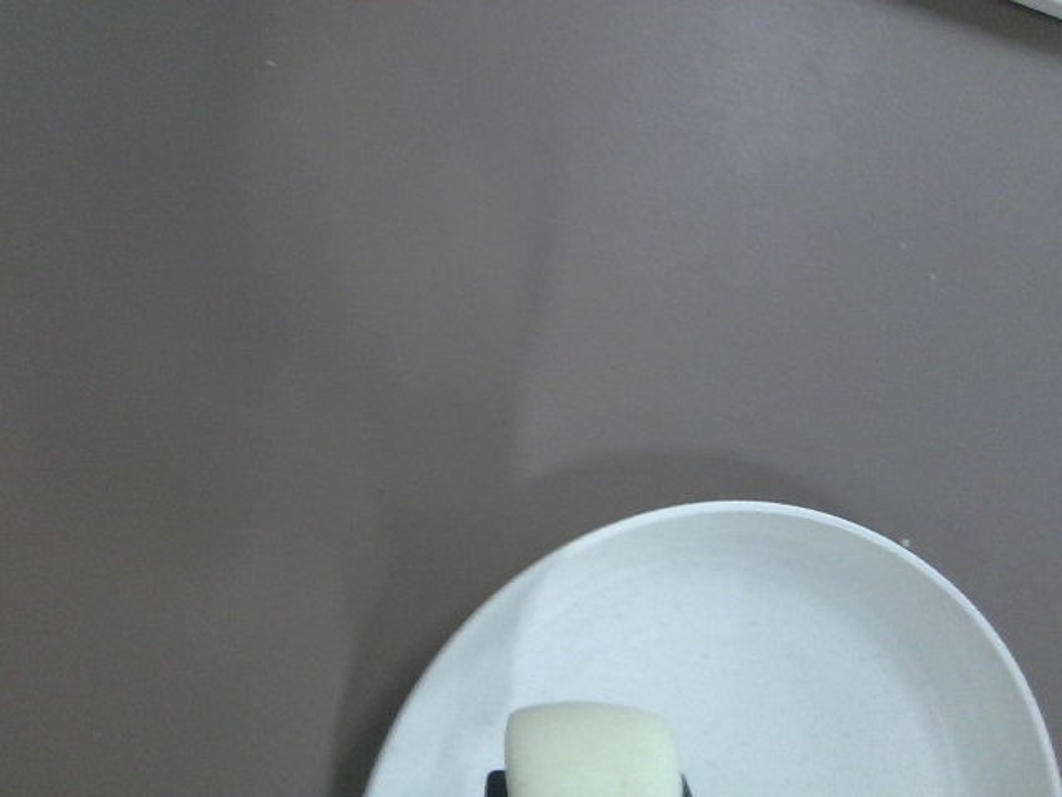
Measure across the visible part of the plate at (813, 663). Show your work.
True span ≈ 16.8 cm
Edge pixels: (443, 649), (1004, 649)
Span in pixels = 1004 - 443 = 561 px
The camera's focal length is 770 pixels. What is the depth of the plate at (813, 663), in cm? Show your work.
Distance from the camera = focal length · true span / span in pixels = 770 · 16.8 / 561 = 23.1 cm
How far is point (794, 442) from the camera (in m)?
0.247
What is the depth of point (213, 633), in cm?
21.9
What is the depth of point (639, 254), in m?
0.245
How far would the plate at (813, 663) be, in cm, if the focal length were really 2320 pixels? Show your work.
Distance from the camera = focal length · true span / span in pixels = 2320 · 16.8 / 561 = 69.5 cm
